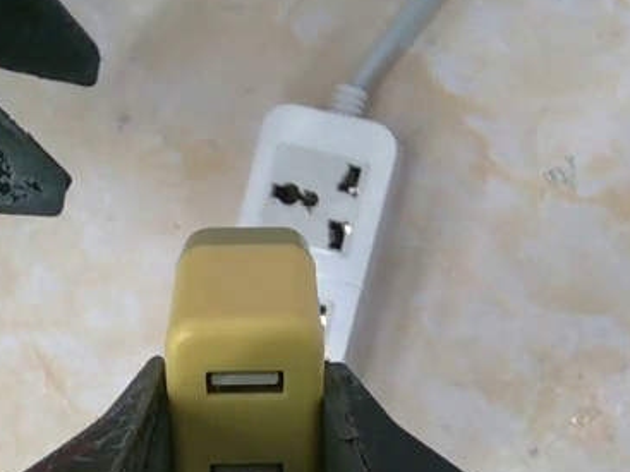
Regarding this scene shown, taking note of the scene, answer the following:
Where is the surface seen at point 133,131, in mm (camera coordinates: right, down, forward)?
(-75, -43, 303)

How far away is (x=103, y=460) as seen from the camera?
0.289ft

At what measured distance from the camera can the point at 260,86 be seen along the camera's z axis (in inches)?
11.55

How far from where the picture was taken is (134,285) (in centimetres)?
30.3

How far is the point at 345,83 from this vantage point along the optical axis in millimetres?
287

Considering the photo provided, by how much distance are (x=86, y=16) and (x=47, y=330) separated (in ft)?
0.435

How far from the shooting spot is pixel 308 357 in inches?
4.63

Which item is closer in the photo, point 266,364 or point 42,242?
point 266,364

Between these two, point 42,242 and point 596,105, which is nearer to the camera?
point 596,105

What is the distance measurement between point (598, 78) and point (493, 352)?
106 mm

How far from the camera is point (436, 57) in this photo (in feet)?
0.924

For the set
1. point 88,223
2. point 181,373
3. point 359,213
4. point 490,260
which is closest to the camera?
point 181,373

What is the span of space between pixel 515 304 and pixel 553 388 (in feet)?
0.110

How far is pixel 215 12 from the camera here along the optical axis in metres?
0.296

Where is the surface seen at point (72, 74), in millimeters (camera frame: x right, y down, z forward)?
(-77, -51, 234)

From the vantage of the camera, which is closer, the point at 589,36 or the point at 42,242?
the point at 589,36

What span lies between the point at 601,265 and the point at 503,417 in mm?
66

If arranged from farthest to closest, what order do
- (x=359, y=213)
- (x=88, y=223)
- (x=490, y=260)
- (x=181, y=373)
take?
(x=88, y=223) → (x=490, y=260) → (x=359, y=213) → (x=181, y=373)

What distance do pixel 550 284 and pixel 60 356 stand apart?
20.0 centimetres

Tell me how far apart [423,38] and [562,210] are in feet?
0.267

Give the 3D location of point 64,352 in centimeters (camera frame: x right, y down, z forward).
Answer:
(-10.7, 5.0, 30.9)

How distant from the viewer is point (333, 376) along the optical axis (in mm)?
128

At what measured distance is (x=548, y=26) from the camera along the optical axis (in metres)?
0.274
